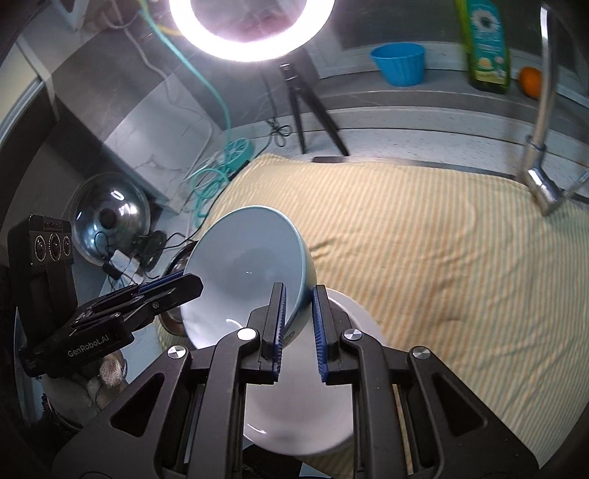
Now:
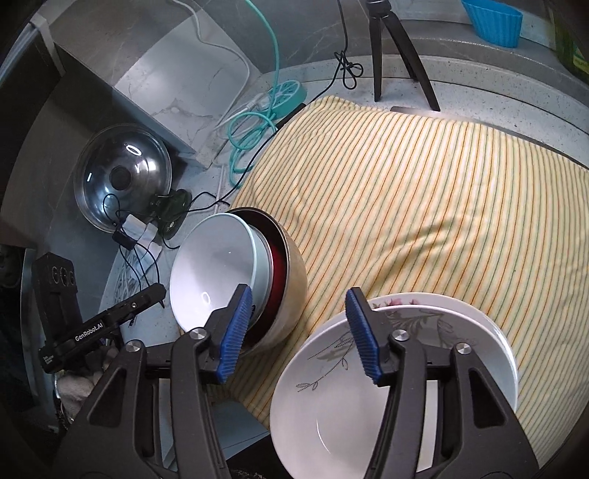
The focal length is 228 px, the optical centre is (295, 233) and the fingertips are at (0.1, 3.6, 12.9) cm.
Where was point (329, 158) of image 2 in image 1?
[260, 203]
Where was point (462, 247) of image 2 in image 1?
[339, 256]
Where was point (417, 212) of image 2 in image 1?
[309, 236]
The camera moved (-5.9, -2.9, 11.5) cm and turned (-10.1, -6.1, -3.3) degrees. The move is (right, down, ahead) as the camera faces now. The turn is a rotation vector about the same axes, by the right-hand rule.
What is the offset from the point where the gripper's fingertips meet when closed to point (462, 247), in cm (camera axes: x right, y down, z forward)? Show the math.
Same point in image 1: (339, 256)
Lens distortion: too large to triangulate
Depth ≈ 15.6 cm
Right of the camera ≈ 14.3 cm
Down from the camera ≈ 1.3 cm
Offset = (right, down, depth) - fingertips = (14.3, 1.3, 15.6) - (0.1, 3.6, 12.9) = (14.2, -2.3, 2.7) cm
Between the fingers? no
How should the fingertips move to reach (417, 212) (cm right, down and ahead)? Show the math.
Same point in image 1: (309, 236)
Lens distortion: too large to triangulate
Depth ≈ 19.0 cm
Right of the camera ≈ 11.4 cm
Down from the camera ≈ -2.0 cm
Offset = (right, down, depth) - fingertips = (11.4, -2.0, 19.0) - (0.1, 3.6, 12.9) = (11.3, -5.6, 6.1) cm
Between the fingers? no
